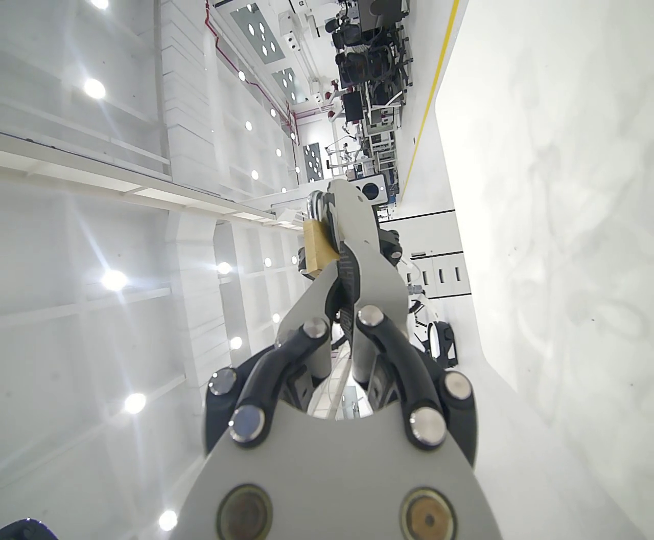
- If you stretched a string from the padlock seen at (318, 251) straight to the point at (192, 294), how long would it be? Use a full sentence.
- The real-world distance between the padlock seen at (318, 251) and the point at (192, 294) is approximately 4.479 meters.
- Camera distance of the padlock seen at (318, 251)? Use a full sentence.
- The distance between the camera and the padlock seen at (318, 251) comes out to 0.180 meters.
- Depth reading at the point at (373, 224)? Use a full sentence.
- The distance between the camera and the point at (373, 224) comes out to 0.195 meters.
- Could you estimate how much farther the point at (102, 282) is from the camera than the point at (560, 499)? Use a full sentence.
- Measured from the camera, the point at (102, 282) sits behind the point at (560, 499) by 1.982 meters.
- Find the real distance, not the image one, between the point at (102, 282) and the point at (526, 20). Use a full sentence.
- The straight-line distance between the point at (102, 282) and the point at (526, 20) is 4.336 meters.
